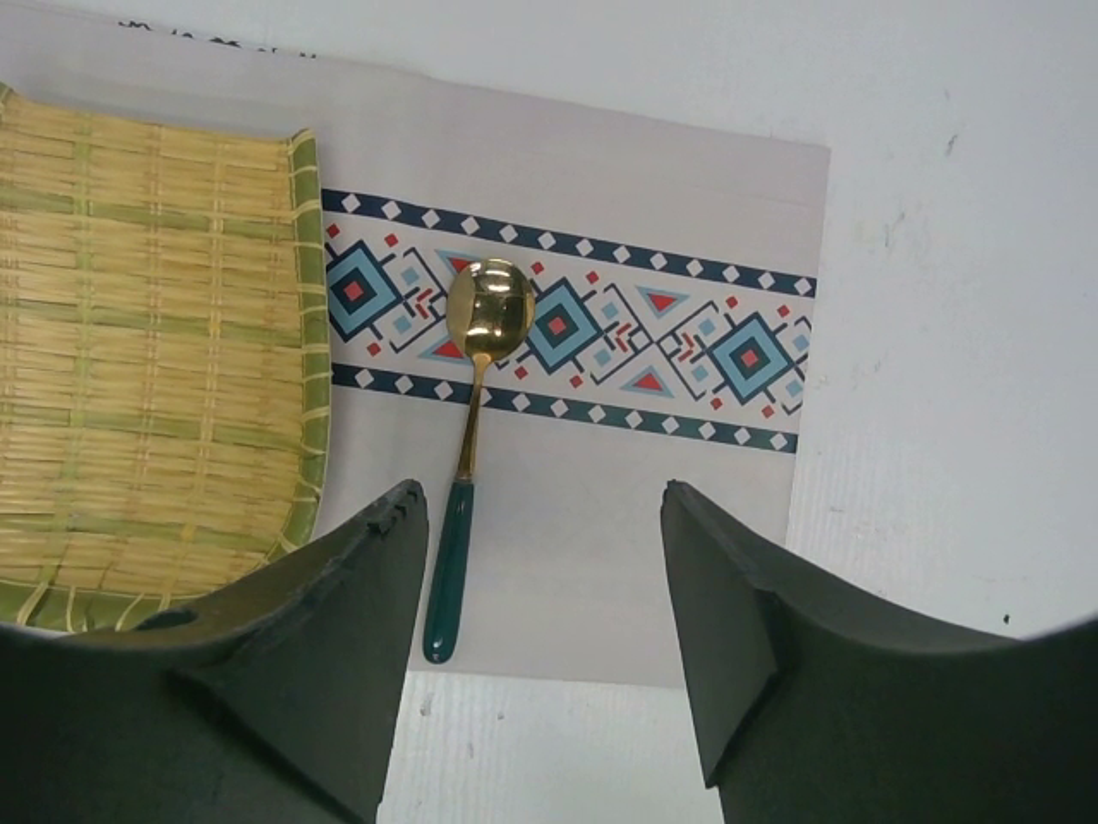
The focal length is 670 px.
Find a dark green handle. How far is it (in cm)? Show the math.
Position in the image: (448, 584)
Edges: (435, 663), (467, 479)
Span in the image = √((467 − 435)² + (663 − 479)²) = 187 px
Actual span ≈ 8.6 cm
Depth = focal length × actual span / span in the image = 670 × 8.6 / 187 = 30.8 cm
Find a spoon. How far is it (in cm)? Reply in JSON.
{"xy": [489, 304], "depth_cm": 29.3}
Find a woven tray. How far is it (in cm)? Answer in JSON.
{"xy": [165, 390], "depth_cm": 29.0}
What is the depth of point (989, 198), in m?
0.348
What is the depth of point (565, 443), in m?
0.321
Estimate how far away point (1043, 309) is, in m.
0.353
